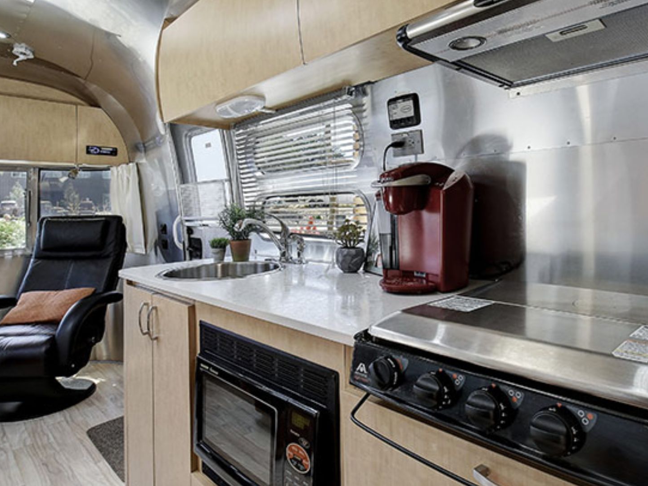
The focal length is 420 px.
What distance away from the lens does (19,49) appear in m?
2.84

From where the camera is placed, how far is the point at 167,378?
157cm

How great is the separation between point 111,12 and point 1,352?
192 cm

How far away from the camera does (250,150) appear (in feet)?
7.67

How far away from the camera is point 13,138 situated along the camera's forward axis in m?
3.41

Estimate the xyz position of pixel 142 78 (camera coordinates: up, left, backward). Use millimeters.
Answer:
(1089, 1184, -2901)

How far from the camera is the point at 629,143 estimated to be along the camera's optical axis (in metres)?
1.00

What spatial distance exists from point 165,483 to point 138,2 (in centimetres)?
230

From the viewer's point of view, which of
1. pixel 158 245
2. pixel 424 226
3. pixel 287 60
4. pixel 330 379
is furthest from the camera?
pixel 158 245

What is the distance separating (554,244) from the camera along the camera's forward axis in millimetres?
1158

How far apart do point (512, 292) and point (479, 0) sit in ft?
2.27

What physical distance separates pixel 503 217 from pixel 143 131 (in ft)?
9.98

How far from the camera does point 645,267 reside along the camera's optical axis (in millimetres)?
991

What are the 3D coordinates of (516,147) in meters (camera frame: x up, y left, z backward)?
(0.29, -0.58, -1.22)

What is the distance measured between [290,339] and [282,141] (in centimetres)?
129

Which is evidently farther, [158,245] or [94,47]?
[158,245]

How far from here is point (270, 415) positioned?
3.69 ft

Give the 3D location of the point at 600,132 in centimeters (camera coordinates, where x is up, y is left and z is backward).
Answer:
(29, -73, -104)

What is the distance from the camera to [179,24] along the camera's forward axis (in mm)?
2027

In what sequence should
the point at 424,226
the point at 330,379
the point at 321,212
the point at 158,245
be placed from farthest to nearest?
the point at 158,245 → the point at 321,212 → the point at 424,226 → the point at 330,379

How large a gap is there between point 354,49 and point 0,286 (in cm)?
365

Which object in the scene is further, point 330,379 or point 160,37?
point 160,37

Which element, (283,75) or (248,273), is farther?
(248,273)
